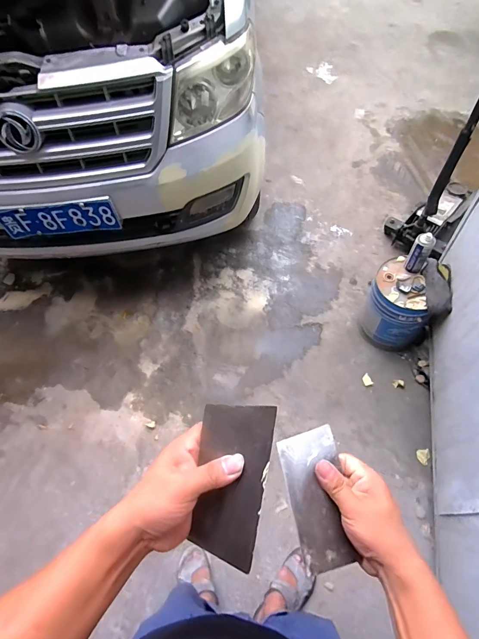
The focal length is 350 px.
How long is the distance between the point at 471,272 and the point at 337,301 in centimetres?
68.9

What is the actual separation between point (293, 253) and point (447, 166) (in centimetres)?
84.7

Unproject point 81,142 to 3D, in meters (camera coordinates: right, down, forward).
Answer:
(-0.550, -0.618, 1.203)

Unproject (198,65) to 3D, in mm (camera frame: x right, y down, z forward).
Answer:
(-130, -810, 1101)

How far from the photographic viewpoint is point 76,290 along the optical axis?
201.8cm

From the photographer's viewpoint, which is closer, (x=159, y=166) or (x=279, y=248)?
(x=159, y=166)

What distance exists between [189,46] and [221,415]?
121.0 centimetres

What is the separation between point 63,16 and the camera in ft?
4.01

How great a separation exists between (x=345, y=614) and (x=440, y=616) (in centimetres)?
100.9

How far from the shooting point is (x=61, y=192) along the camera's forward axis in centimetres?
130.1

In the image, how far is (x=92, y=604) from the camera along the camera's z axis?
0.948ft

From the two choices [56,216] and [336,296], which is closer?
[56,216]

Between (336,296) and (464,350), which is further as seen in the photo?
(336,296)

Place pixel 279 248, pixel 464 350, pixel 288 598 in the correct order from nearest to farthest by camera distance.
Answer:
pixel 288 598, pixel 464 350, pixel 279 248

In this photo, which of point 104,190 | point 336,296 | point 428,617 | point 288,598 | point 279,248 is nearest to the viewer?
point 428,617

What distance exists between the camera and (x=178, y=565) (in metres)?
1.18

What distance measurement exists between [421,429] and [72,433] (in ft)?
5.07

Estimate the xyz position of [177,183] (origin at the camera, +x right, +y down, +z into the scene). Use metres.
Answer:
(-0.239, -0.524, 1.327)

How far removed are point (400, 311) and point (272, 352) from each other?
0.60 meters

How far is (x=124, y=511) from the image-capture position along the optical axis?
29.9 centimetres

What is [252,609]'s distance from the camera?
1.11m

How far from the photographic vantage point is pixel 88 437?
1526mm

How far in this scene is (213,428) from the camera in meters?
0.34
